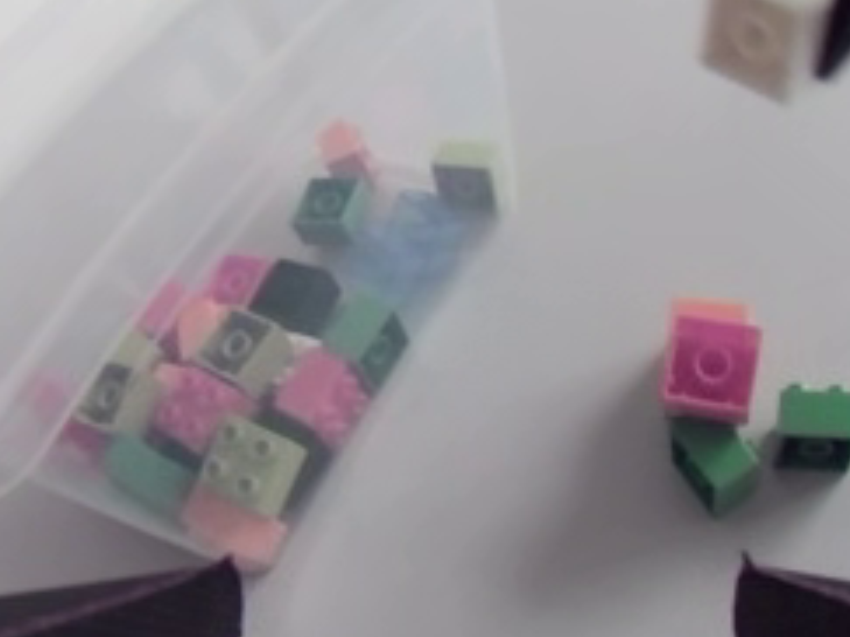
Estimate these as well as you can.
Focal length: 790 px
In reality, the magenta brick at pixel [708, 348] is 3.3 centimetres wide.
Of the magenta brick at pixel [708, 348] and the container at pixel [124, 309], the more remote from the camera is the magenta brick.
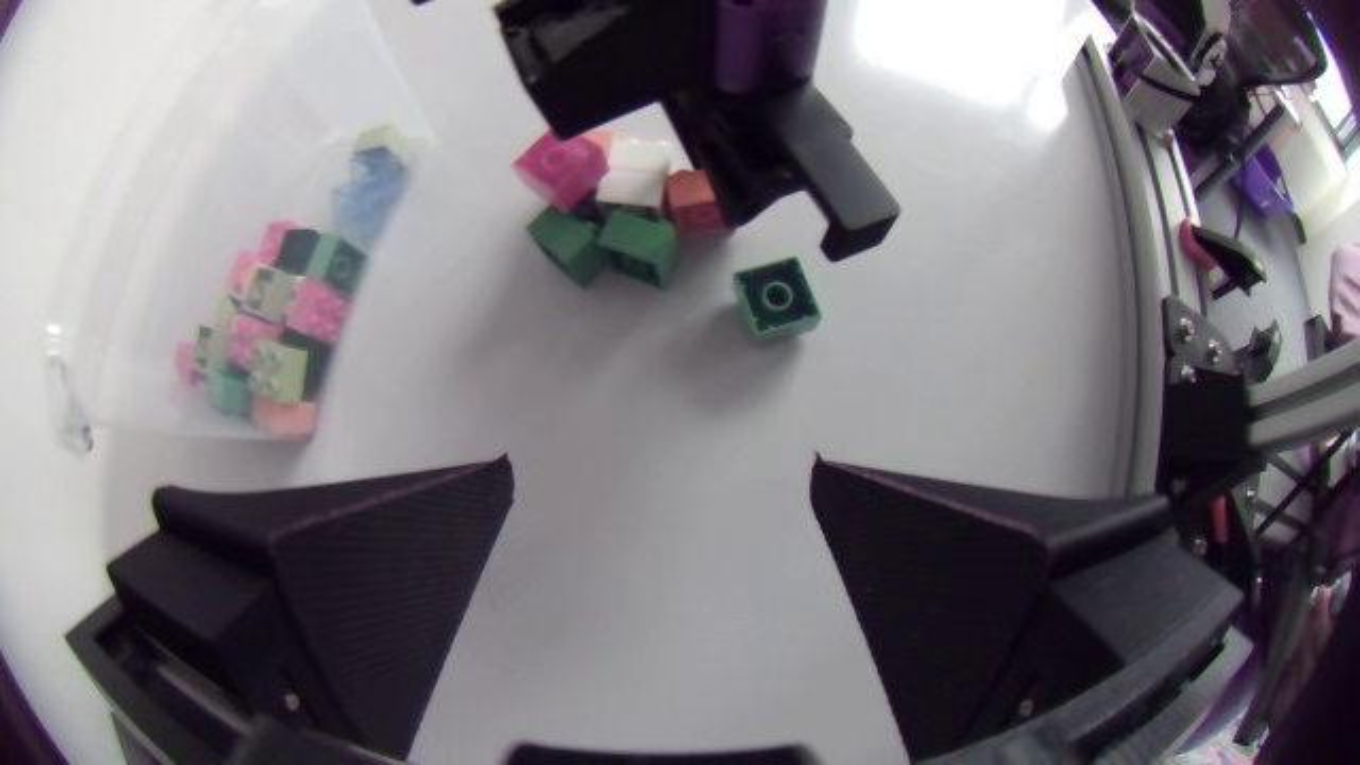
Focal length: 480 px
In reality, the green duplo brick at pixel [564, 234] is 2.5 centimetres wide.
